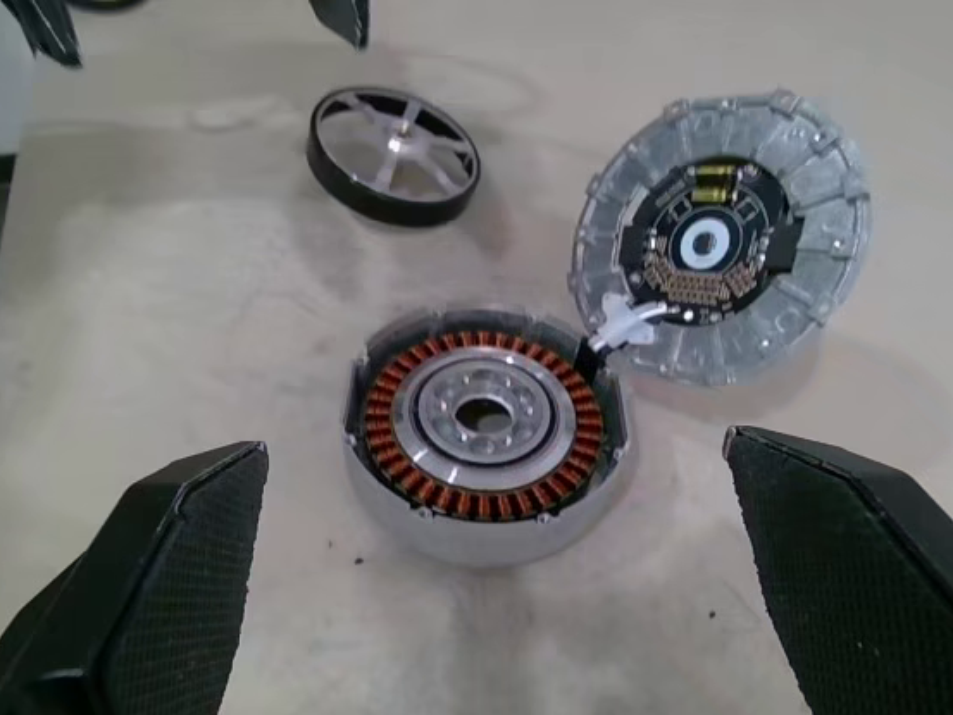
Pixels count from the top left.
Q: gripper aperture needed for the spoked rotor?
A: About 8.1 cm
